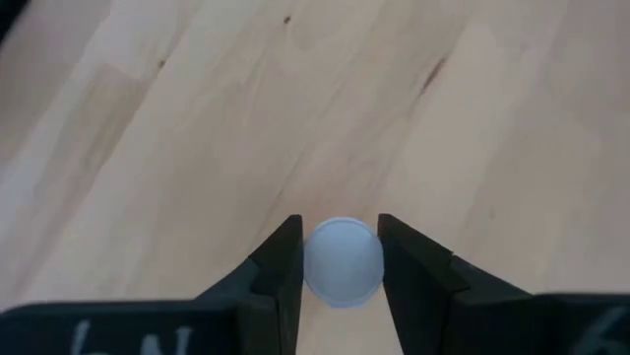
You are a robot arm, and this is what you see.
- the depth at the spot at pixel (560, 74)?
- 6.8 inches
- What depth does the camera see the spot at pixel (323, 187) at?
- 6.7 inches
- How far away from the viewer does the spot at pixel (417, 99) sit?
- 6.9 inches
- What's the length of the vector from the spot at pixel (560, 74) to the spot at pixel (89, 192)?
- 10.6 inches
- What's the camera's distance to the spot at pixel (511, 249)?
- 6.5 inches
- What distance is the spot at pixel (345, 201) from the camera at?
- 6.7 inches
